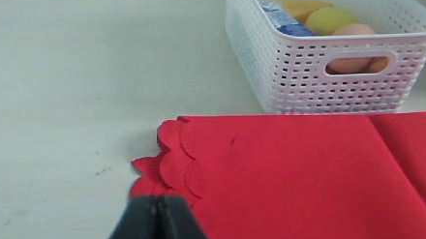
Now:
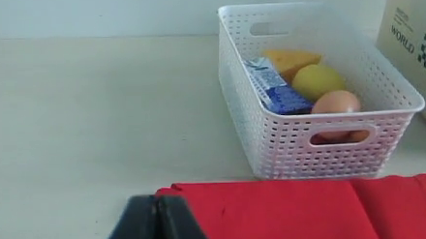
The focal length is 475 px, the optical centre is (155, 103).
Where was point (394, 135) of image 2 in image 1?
[415, 66]
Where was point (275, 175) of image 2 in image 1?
[287, 111]
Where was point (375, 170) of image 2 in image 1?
[393, 107]
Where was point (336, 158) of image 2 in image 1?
[353, 91]
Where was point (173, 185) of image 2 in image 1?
[180, 117]
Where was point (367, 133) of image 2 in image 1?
[386, 61]
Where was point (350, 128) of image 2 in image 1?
[369, 54]
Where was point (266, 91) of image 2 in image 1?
[277, 28]
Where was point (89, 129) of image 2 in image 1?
[90, 72]
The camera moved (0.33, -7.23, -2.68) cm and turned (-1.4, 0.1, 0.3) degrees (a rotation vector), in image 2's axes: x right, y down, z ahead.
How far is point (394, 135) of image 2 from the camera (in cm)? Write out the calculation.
Same point in image 1: (415, 66)
Lens distortion: small
Without the rotation = (415, 66) rotated by (1.4, -0.1, -0.3) degrees = (414, 53)
Shift in y = 53 - 135 = -82 px
Pixels from centre = 53 - 103 = -50 px
Depth = (focal length · move down - pixels from centre · move ahead) / shift = (475 · (-7.23) - (-50) · (-2.68)) / (-82) = (-3434.25 - 134) / (-82) = -3568.25 / (-82) = 43.5 cm
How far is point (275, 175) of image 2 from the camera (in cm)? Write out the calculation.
Same point in image 1: (287, 111)
Lens distortion: small
Without the rotation = (287, 111) rotated by (1.4, -0.1, -0.3) degrees = (286, 99)
Shift in y = 99 - 175 = -76 px
Pixels from centre = 99 - 103 = -4 px
Depth = (focal length · move down - pixels from centre · move ahead) / shift = (475 · (-7.23) - (-4) · (-2.68)) / (-76) = (-3434.25 - 10.72) / (-76) = -3444.97 / (-76) = 45.3 cm
